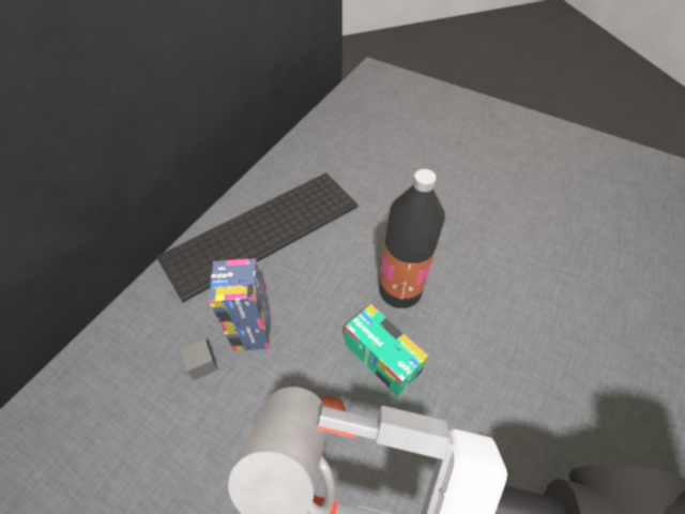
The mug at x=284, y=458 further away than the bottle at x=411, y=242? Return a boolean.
False

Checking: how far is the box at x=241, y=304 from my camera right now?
Approx. 65.3 centimetres.

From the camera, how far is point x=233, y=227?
Approx. 93.8 centimetres.

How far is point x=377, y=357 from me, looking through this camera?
Approx. 70.3 centimetres.

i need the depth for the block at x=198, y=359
Approx. 73.2 centimetres.

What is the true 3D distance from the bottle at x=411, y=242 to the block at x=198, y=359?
Approx. 41.0 centimetres.

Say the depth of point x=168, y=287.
Approx. 86.8 centimetres.

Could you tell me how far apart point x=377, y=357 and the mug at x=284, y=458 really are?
Approx. 37.7 centimetres.

